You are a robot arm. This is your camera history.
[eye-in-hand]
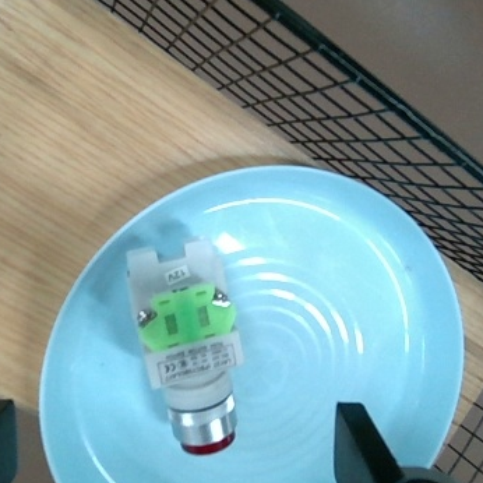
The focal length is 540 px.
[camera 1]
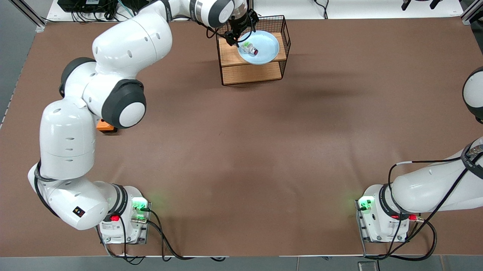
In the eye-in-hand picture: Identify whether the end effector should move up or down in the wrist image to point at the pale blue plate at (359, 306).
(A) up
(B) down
(A)
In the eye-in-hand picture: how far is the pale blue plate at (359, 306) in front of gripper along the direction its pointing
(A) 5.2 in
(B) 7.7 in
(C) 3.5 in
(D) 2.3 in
(C)
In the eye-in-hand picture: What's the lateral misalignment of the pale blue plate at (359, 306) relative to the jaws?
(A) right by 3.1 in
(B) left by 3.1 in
(A)
